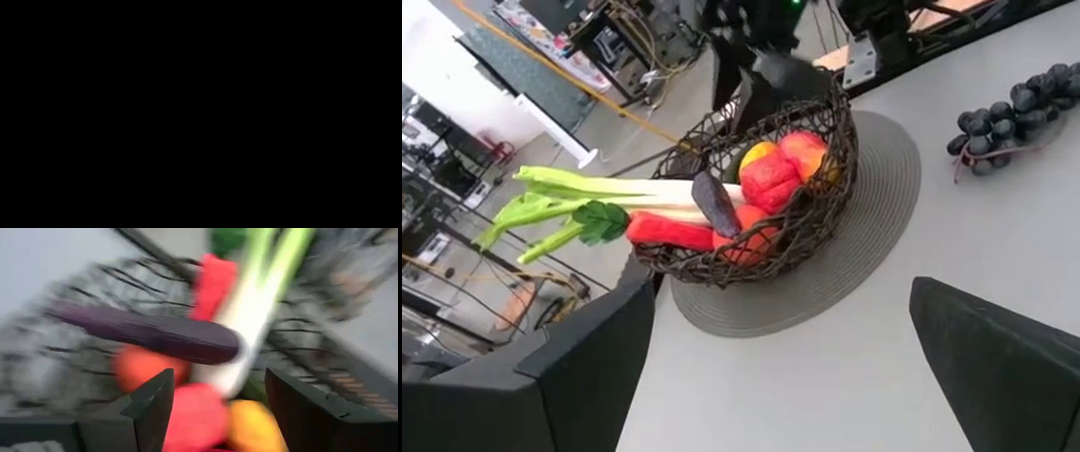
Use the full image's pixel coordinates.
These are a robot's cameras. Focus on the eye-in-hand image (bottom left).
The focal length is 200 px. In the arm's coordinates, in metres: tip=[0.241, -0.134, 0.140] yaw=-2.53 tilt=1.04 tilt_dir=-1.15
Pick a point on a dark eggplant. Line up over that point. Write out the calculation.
Dark eggplant: at (150, 333)
Going straight down, the gripper lands at: (185, 414)
Gap right in the picture: about -0.040 m
Gap up in the picture: about 0.058 m
Picture right, in the arm's axes = (cos(yaw), sin(yaw)) = (cos(-2.53), sin(-2.53)) = (-0.819, -0.574)
Picture up, in the arm's axes = (-sin(yaw), cos(yaw)) = (0.574, -0.819)
Move = gap right * picture right + gap up * picture up = -0.040 * (-0.819, -0.574) + 0.058 * (0.574, -0.819) = (0.066, -0.025) m
New position = tip + move = (0.241, -0.134) + (0.066, -0.025) = (0.307, -0.159) m
Distance to move = sqrt(0.066^2 + (-0.025)^2) = 0.071 m
Lined up already (within 0.02 m)? 0.071 >= 0.02, so no
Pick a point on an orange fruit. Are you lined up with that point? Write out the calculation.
Orange fruit: at (252, 427)
Going straight down, the gripper lands at: (185, 414)
Gap right in the picture: about 0.073 m
Gap up in the picture: about 0.000 m
Picture right, in the arm's axes = (cos(yaw), sin(yaw)) = (cos(-2.53), sin(-2.53)) = (-0.819, -0.574)
Picture up, in the arm's axes = (-sin(yaw), cos(yaw)) = (0.574, -0.819)
Move = gap right * picture right + gap up * picture up = 0.073 * (-0.819, -0.574) + 0.000 * (0.574, -0.819) = (-0.060, -0.042) m
New position = tip + move = (0.241, -0.134) + (-0.060, -0.042) = (0.181, -0.176) m
Distance to move = sqrt((-0.060)^2 + (-0.042)^2) = 0.073 m
Lined up (within 0.02 m)? 0.073 >= 0.02, so no
